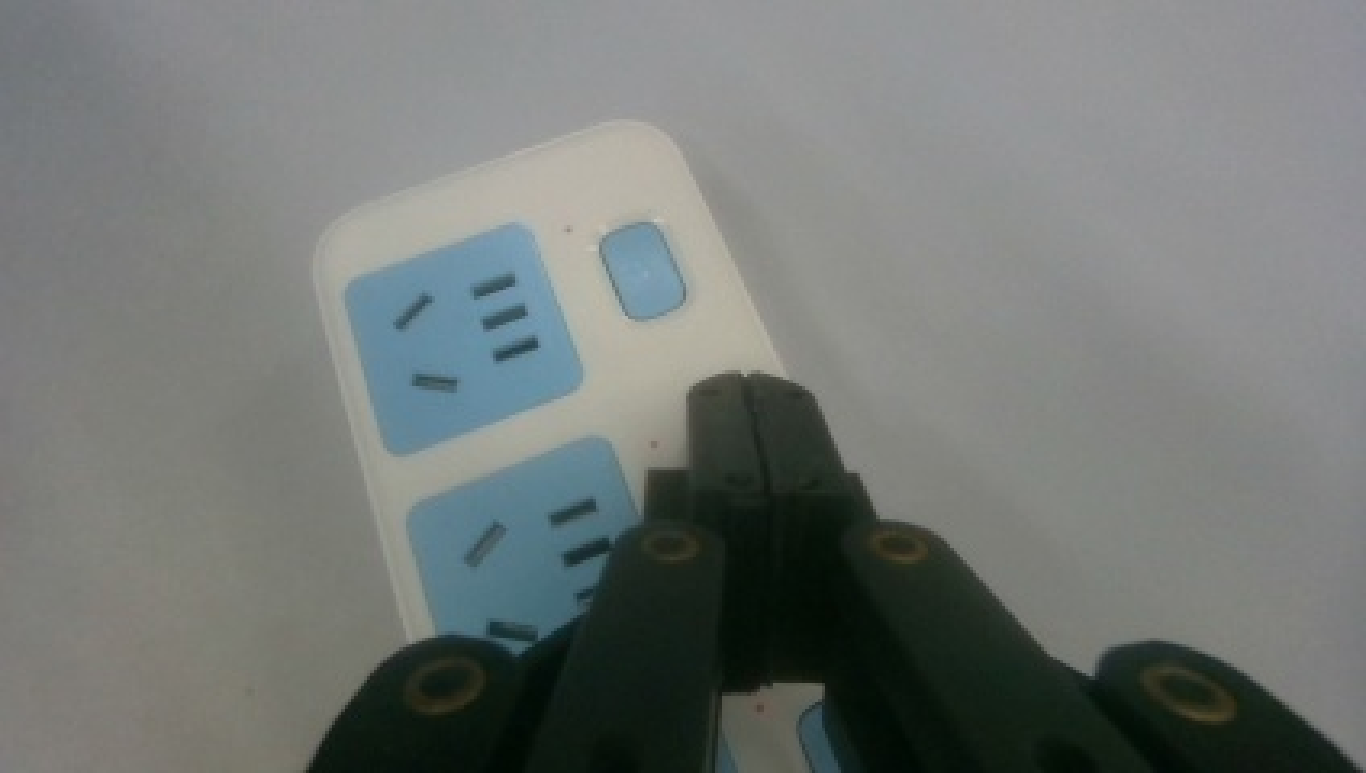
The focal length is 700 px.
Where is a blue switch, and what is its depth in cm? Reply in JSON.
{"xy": [642, 272], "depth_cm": 12.3}
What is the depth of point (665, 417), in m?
0.115
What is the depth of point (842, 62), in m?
0.171
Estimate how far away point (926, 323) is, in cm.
15.1
